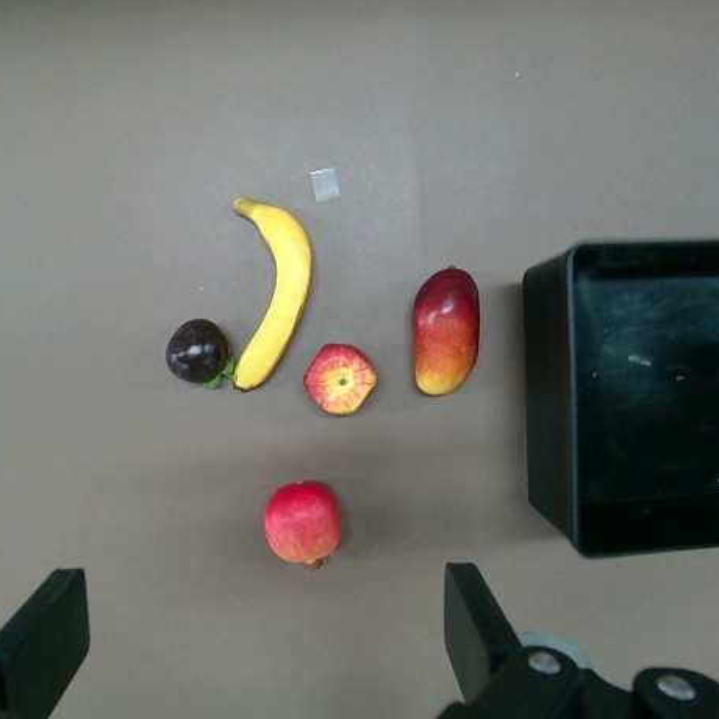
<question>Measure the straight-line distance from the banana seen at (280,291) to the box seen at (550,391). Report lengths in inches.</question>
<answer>10.3</answer>
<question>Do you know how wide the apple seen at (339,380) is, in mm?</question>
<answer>59</answer>
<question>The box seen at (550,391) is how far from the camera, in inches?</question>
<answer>20.6</answer>
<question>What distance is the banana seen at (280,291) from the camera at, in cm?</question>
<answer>58.3</answer>
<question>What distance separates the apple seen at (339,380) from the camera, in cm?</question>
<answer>56.3</answer>
